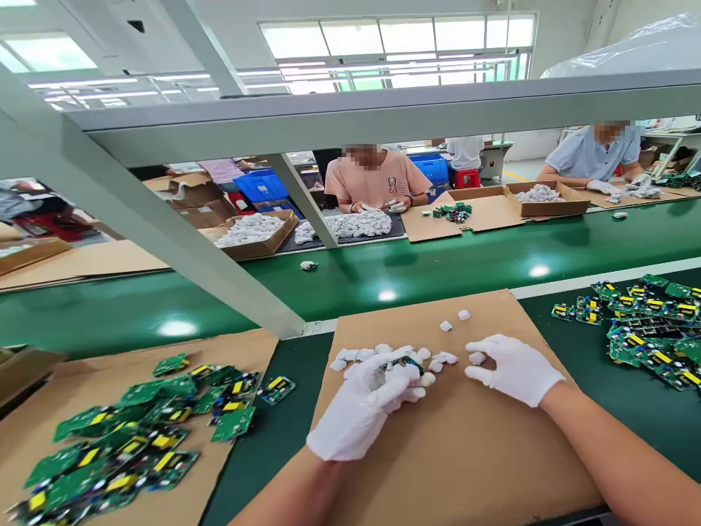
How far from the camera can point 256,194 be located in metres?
3.832

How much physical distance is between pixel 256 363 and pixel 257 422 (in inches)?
4.92

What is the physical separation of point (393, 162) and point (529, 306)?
1103mm

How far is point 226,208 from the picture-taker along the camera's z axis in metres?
4.589

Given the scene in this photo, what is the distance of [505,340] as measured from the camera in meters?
0.288

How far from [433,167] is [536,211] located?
245.7cm

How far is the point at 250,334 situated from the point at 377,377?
386mm

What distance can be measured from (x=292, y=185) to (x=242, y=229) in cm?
47.7

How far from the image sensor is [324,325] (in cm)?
54.1

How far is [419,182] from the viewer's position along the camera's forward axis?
1.211 meters

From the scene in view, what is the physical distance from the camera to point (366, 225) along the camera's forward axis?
90.9 cm

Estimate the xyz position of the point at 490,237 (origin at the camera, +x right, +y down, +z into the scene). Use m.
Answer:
(0.529, -0.137, 0.782)

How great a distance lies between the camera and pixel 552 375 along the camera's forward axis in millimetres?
211

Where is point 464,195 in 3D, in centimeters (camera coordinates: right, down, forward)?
(66.1, -56.4, 127.0)

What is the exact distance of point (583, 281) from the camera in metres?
0.365

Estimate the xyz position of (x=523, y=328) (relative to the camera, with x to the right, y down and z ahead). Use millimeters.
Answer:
(301, 162, 334)

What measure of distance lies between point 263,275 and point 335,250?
23.3 centimetres

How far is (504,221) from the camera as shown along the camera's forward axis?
69.3 cm
